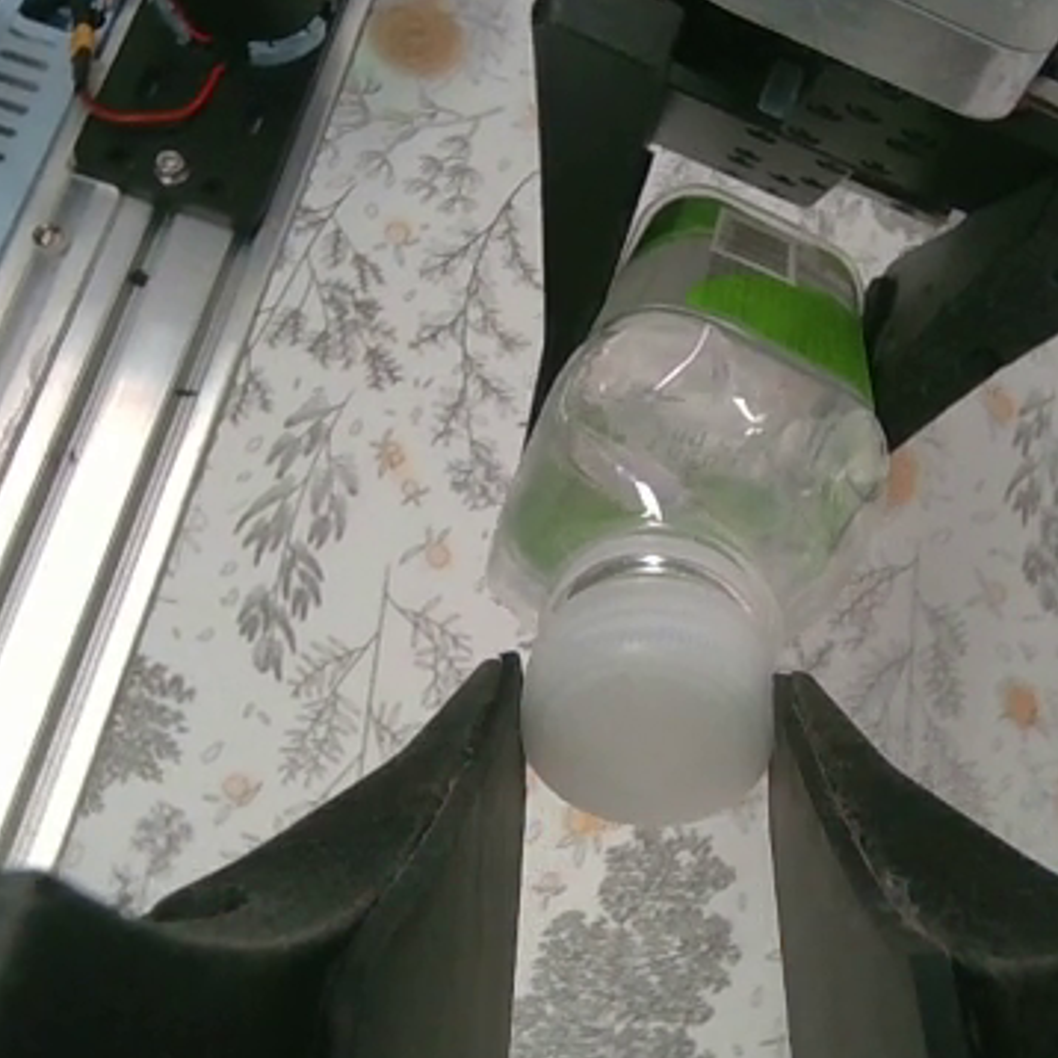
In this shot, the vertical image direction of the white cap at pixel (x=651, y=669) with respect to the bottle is down.
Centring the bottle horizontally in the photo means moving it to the left.
